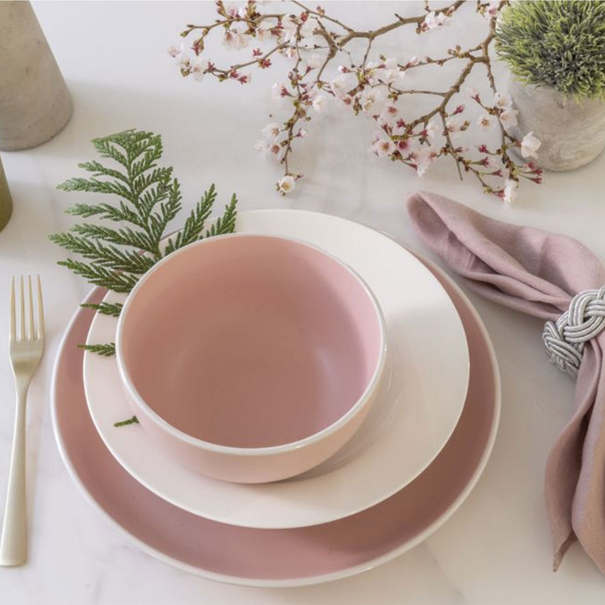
sensor-to-green fern sprig at (130, 218) distance (millimeters)	776
direct distance pixel (246, 337)–the white dinner plate at (379, 437) (millimeters)	133
the pink ceramic bowl distance from viewpoint (millimeters)	769
pixel (5, 518) vs pixel (456, 216) closest	pixel (5, 518)
real distance the green fern sprig at (130, 218) to pixel (22, 306) (millimeters)	88
